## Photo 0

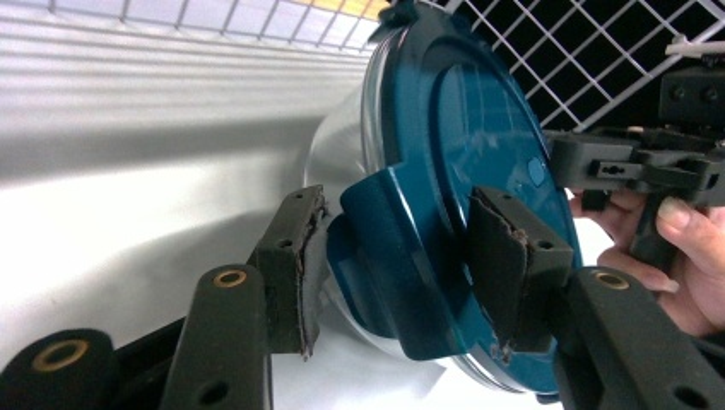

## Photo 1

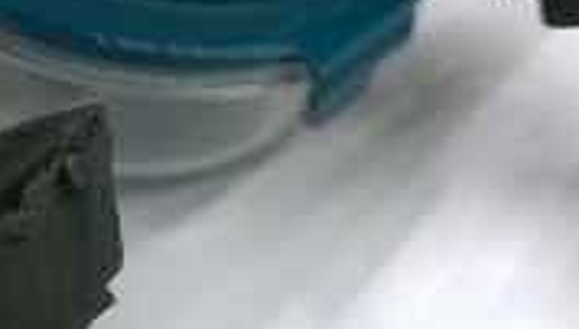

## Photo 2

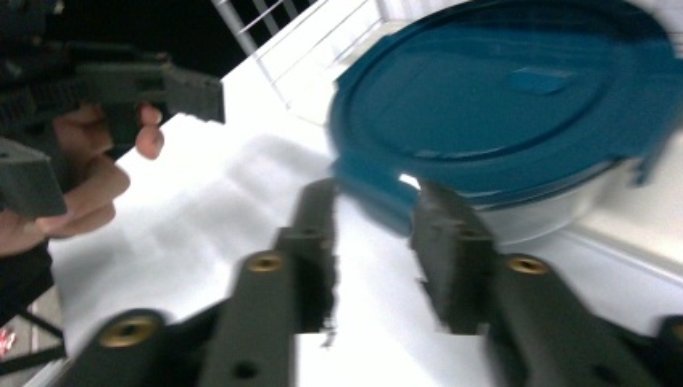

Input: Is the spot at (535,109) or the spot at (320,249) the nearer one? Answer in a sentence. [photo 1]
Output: Of the two, the spot at (535,109) and the spot at (320,249), the one nearest the camera is the spot at (320,249).
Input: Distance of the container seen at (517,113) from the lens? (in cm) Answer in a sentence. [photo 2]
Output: From where the picture was taken, the container seen at (517,113) is about 15.2 centimetres away.
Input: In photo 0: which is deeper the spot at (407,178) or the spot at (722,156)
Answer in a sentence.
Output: Measured from the camera, the farther of the spot at (407,178) and the spot at (722,156) is the spot at (722,156).
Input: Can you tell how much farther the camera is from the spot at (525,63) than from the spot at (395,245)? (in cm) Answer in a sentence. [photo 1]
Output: Seen from the camera, the spot at (525,63) lies further off than the spot at (395,245) by about 8.9 centimetres.
